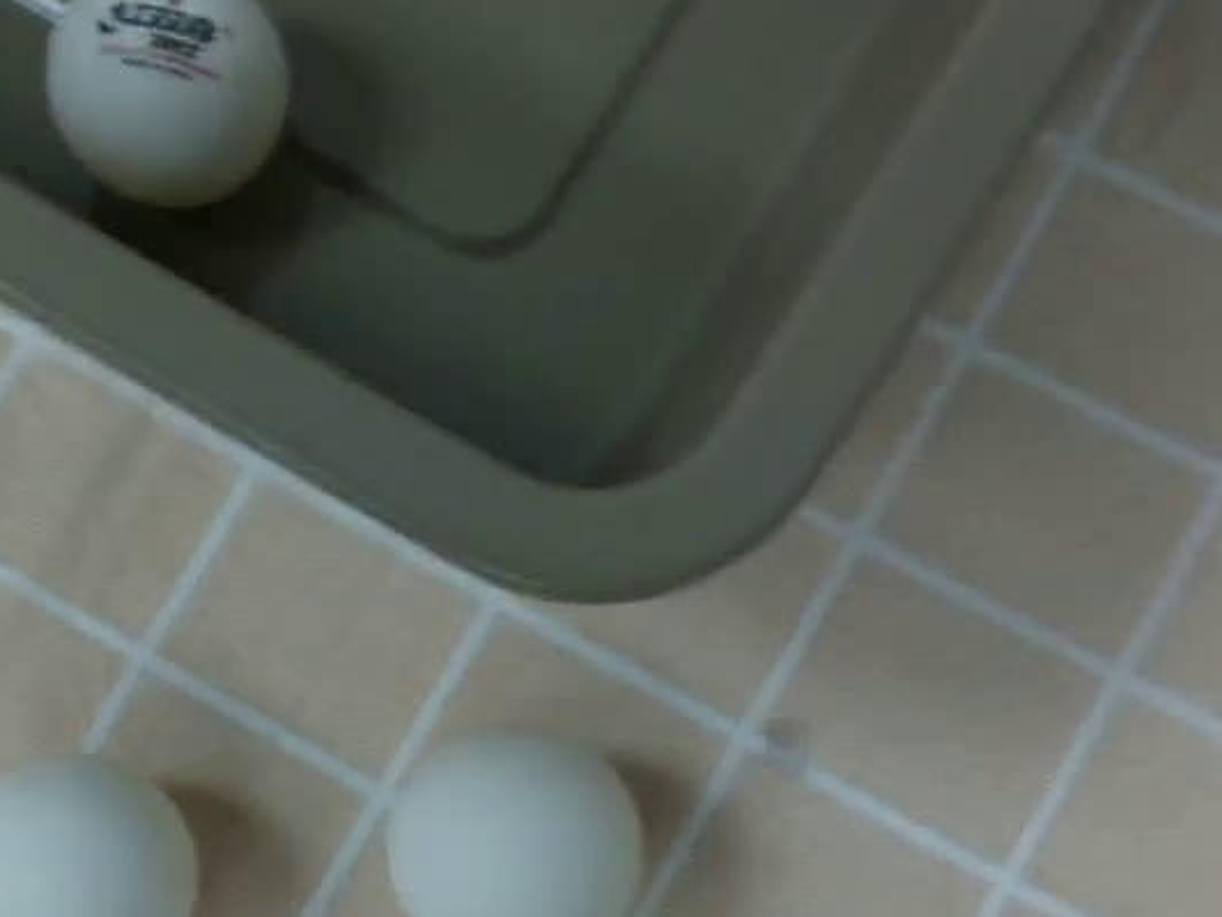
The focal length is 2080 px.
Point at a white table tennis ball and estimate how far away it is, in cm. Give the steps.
Pixel: (164, 47)
Edge pixels: (47, 80), (288, 80)
Size in pixels = 288 - 47 = 241 px
Actual size ≈ 4.0 cm
Depth = focal length × actual size / size in pixels = 2080 × 4.0 / 241 = 34.5 cm
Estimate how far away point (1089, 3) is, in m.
0.272
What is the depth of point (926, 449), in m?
0.356
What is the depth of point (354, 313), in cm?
36.6
